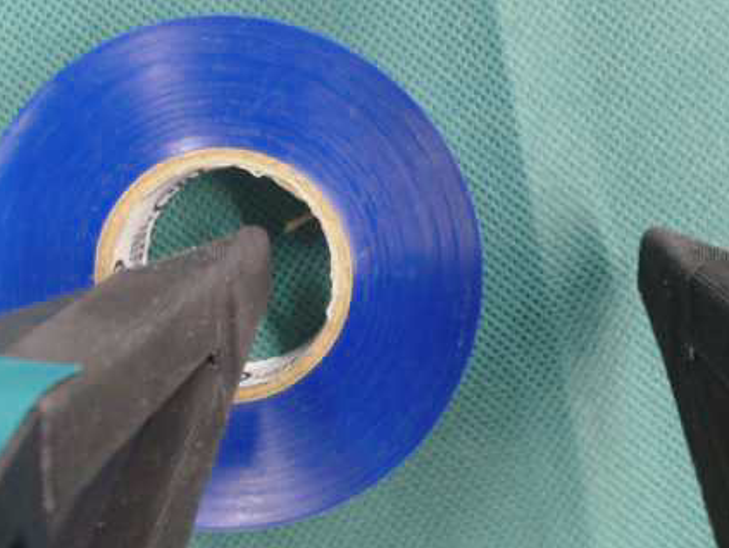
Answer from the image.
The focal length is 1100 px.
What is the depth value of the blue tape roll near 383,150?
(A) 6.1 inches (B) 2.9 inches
(A)
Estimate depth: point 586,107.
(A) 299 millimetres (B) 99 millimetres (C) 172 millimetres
(C)
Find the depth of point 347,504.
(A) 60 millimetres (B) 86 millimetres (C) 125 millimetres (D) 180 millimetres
(D)
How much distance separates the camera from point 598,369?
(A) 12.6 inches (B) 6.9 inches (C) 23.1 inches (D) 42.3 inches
(B)
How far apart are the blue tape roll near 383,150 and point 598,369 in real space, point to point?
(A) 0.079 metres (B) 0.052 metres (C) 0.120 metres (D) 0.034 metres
(B)
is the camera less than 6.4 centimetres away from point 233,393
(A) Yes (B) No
(B)
